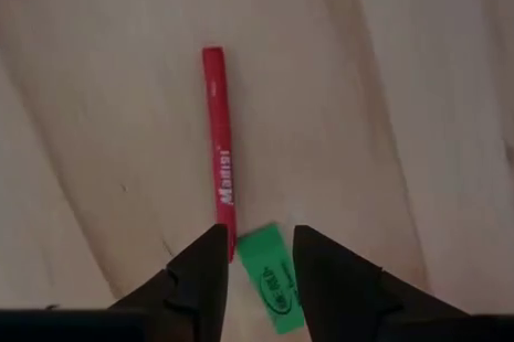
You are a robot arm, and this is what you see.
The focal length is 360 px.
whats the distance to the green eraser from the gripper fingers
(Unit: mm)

59 mm.

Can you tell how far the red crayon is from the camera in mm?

145 mm.

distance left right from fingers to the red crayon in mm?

Left by 17 mm.

